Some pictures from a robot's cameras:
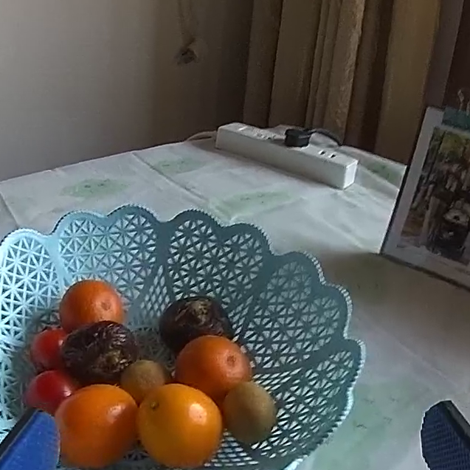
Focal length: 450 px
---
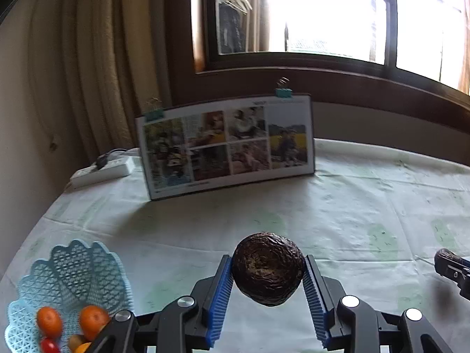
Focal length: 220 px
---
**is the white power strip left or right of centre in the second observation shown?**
left

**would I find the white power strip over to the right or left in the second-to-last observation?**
right

